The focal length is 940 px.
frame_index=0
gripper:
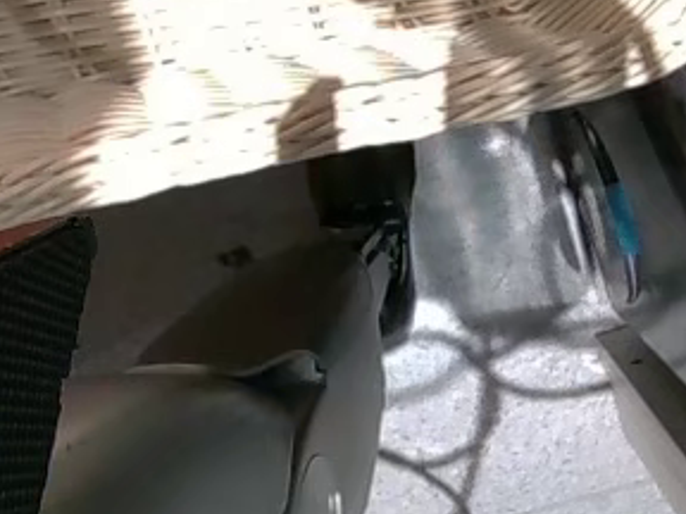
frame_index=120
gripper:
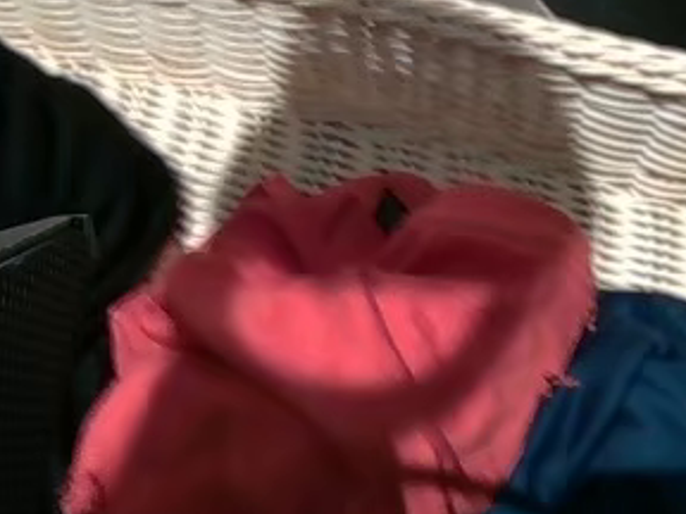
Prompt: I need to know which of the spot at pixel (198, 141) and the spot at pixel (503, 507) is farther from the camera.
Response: the spot at pixel (198, 141)

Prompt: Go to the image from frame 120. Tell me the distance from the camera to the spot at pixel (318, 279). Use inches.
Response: 10.5 in

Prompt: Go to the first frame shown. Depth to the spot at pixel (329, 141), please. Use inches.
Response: 9.7 in

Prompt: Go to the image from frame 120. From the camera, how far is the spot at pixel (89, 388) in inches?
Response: 11.1 in

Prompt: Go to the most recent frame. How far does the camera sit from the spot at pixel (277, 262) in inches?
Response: 11.9 in

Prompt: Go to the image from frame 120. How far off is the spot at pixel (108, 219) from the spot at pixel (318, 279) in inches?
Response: 3.0 in

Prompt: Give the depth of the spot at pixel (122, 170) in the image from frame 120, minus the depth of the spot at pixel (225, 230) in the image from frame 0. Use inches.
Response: -11.2 in

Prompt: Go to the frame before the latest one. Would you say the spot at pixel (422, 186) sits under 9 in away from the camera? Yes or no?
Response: no

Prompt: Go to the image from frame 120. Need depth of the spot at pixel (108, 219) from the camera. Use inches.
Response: 11.8 in

